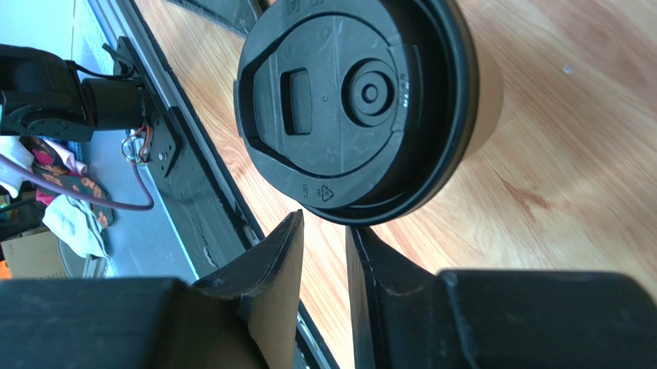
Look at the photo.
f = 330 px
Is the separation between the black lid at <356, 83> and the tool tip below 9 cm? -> yes
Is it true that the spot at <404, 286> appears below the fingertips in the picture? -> yes
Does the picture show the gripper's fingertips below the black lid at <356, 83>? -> yes
